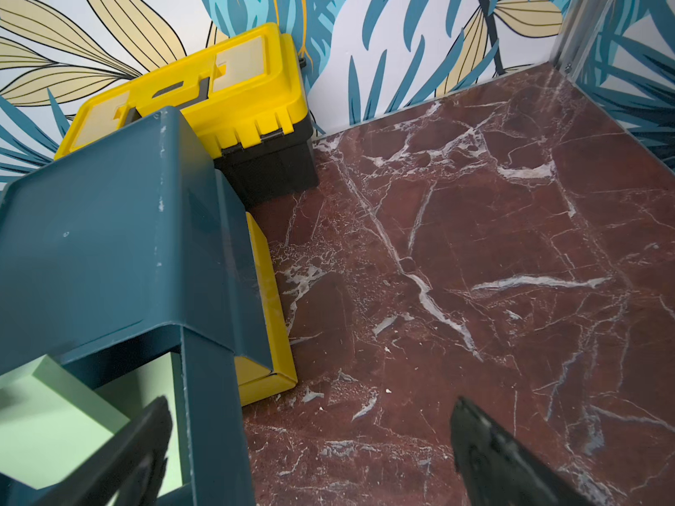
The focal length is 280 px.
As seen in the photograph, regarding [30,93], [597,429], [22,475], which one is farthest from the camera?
[30,93]

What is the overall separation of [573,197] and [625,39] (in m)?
0.255

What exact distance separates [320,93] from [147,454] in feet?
1.750

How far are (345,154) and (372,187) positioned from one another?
0.288ft

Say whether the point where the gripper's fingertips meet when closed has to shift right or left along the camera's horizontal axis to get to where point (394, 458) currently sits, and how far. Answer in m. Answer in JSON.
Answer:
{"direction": "right", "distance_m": 0.063}

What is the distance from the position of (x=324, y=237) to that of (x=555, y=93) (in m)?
0.410

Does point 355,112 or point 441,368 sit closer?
point 441,368

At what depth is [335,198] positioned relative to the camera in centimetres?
45.4

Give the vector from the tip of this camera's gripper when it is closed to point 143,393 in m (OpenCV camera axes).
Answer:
(-0.129, 0.044, 0.095)

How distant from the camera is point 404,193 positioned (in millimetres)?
433

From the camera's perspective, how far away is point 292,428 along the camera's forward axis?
1.021 ft

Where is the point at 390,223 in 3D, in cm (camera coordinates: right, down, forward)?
(7.2, -3.9, 41.3)

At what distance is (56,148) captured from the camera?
0.478 m

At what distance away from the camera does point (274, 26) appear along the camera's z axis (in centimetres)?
38.1

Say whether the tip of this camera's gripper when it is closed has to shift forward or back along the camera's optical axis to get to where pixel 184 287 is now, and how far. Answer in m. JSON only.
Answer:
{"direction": "forward", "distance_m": 0.078}

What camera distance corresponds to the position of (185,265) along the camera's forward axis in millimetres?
182

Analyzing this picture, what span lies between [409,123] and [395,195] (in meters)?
0.147

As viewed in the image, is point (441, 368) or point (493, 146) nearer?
point (441, 368)

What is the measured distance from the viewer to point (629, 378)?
0.948ft

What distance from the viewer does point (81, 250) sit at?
190 millimetres

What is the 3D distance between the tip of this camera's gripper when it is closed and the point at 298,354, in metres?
0.264

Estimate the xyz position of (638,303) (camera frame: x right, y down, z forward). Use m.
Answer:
(0.296, 0.046, 0.316)

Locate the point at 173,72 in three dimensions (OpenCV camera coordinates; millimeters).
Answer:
(-239, -245, 388)

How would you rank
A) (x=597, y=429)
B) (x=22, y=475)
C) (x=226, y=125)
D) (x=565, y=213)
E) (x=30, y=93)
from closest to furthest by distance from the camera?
(x=22, y=475) → (x=597, y=429) → (x=226, y=125) → (x=565, y=213) → (x=30, y=93)

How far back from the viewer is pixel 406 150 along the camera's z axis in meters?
0.474

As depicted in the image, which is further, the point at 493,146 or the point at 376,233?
the point at 493,146

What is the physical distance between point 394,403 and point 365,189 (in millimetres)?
279
